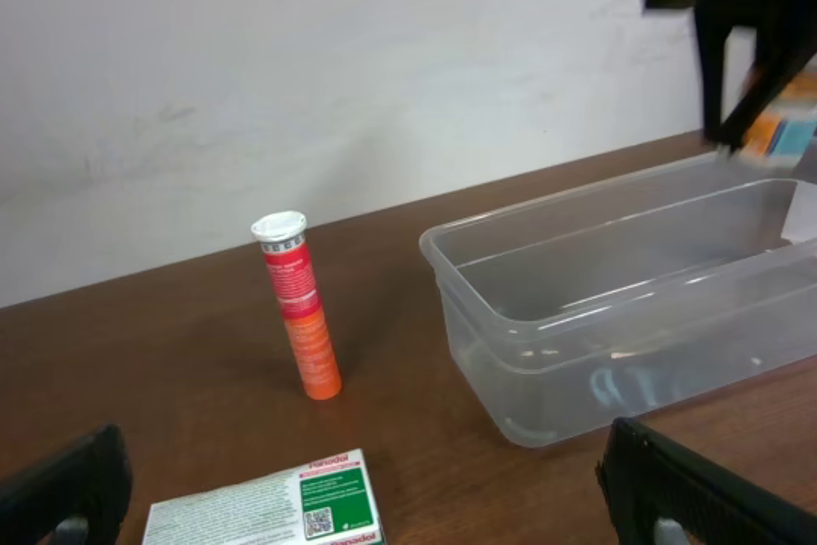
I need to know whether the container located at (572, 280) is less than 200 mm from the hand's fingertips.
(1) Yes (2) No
(2) No
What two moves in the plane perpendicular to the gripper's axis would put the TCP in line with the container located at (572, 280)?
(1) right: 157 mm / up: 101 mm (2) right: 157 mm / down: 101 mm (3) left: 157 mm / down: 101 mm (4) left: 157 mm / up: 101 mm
(2) right: 157 mm / down: 101 mm
